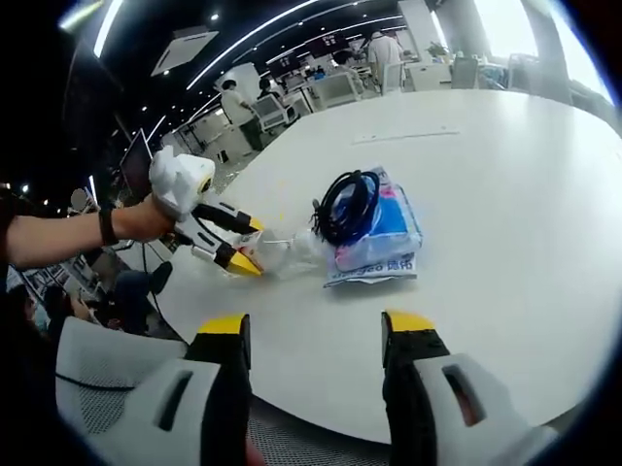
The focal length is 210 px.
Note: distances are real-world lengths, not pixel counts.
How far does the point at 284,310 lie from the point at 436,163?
35.5 cm

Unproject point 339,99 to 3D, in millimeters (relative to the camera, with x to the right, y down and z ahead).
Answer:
(293, -1556, 2093)

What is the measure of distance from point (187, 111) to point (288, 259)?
19.726 feet

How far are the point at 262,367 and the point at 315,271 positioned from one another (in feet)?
0.459

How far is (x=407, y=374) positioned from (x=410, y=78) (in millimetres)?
3098

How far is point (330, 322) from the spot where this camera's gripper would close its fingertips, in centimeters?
8.9

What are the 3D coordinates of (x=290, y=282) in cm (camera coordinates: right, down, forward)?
(-3.3, 7.2, 26.8)

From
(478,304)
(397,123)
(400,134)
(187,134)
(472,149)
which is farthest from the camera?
(187,134)

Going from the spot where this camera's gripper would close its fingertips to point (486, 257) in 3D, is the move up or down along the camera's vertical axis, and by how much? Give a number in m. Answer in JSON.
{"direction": "up", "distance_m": 0.024}

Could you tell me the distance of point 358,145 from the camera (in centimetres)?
49.8

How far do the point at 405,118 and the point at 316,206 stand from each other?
0.459 m

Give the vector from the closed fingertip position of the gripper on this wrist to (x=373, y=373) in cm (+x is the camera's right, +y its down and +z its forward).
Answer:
(4.2, 7.5, 2.0)

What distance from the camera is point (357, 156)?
451 mm

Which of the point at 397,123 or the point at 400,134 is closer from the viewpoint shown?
the point at 400,134

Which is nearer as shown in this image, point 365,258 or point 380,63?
point 365,258

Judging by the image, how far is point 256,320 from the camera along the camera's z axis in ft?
0.794

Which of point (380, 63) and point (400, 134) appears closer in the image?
point (400, 134)

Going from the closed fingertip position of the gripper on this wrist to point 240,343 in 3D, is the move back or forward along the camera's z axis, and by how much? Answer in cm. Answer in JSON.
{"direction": "back", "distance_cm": 5.0}

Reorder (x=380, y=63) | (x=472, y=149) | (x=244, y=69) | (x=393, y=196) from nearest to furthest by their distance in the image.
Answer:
1. (x=393, y=196)
2. (x=472, y=149)
3. (x=380, y=63)
4. (x=244, y=69)

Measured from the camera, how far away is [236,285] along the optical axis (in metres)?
0.305

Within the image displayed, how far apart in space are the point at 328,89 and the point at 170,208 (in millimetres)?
2503

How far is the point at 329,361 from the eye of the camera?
0.566 feet

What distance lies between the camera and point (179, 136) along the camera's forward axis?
4.244 metres

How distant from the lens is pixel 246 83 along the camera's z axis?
4.031 meters

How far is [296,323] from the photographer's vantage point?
0.718ft

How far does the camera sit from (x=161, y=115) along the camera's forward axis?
12.210 feet

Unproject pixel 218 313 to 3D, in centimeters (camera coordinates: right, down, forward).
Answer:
(-15.1, 13.0, 27.6)
